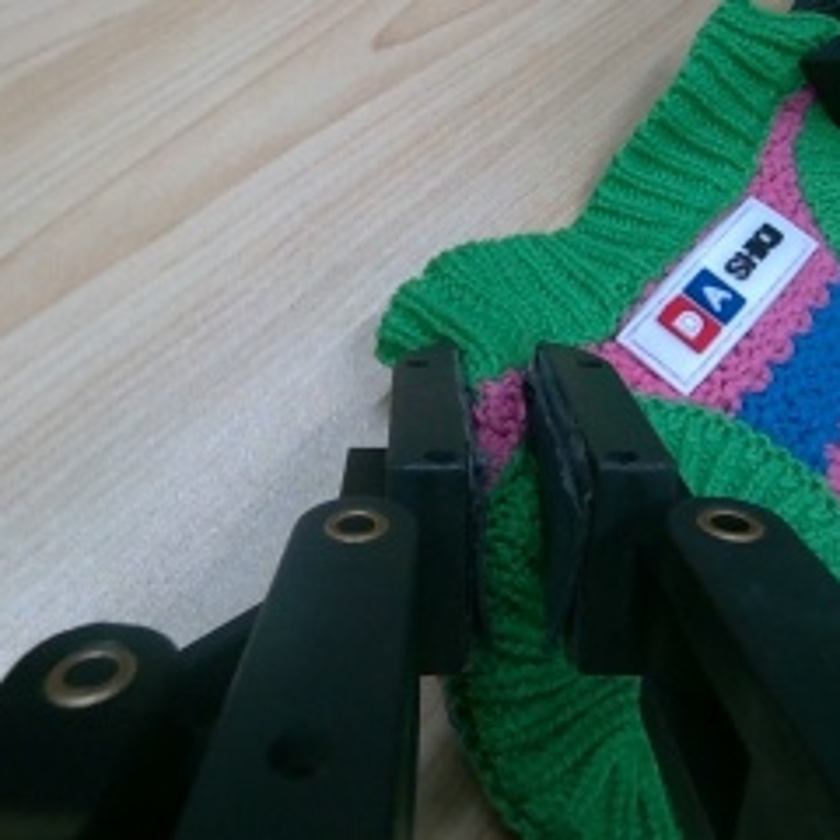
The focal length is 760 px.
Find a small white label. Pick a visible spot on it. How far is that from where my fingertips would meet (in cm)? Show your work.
Where the fingertips would meet: at (509, 433), depth ≈ 11.2 cm
Small white label: at (726, 281), depth ≈ 11.6 cm
Forward = object depth − fingertip depth = 11.6 − 11.2 = 0.4 cm
Right of the fingertips ≈ 3.4 cm
Down from the fingertips ≈ -2.3 cm
Straight-line distance = √(forward² + right² + down²) = √(0.4² + 3.4² + (-2.3)²) = 4.1 cm
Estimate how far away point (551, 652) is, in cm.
8.8
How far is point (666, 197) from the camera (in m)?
0.12
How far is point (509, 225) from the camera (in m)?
0.14
